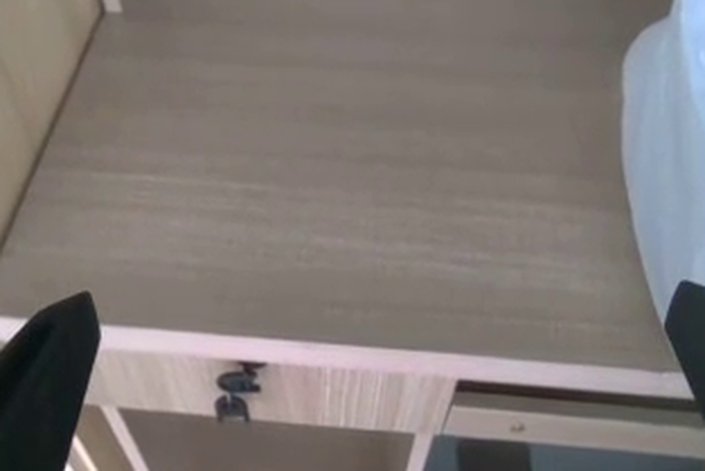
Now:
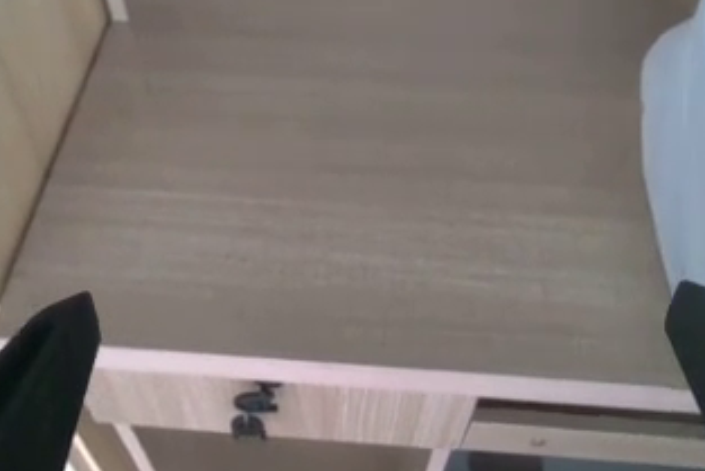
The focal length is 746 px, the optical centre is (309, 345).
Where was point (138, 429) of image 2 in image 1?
[124, 411]
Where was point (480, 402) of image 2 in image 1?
[461, 385]
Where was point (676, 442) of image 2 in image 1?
[659, 429]
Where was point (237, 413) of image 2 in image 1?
[221, 393]
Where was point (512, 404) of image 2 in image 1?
[493, 388]
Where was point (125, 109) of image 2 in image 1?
[116, 96]
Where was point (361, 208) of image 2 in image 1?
[346, 194]
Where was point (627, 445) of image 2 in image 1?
[605, 430]
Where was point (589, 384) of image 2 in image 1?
[564, 366]
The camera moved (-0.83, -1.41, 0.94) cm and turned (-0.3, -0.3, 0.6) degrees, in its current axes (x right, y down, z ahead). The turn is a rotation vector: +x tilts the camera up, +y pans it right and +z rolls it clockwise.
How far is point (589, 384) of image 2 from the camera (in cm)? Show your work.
Same point in image 1: (564, 366)
Lens distortion: small
With the camera's turn undone = (564, 366) rotated by (0.3, 0.3, -0.6) degrees = (569, 359)
Shift in y = 359 - 384 = -25 px
Pixels from centre = 359 - 345 = 14 px
Depth = (focal length * move down - pixels from centre * move ahead) / shift = (746 * (-1.41) - 14 * 0.94) / (-25) = (-1051.86 - 13.16) / (-25) = -1065.02 / (-25) = 42.6 cm
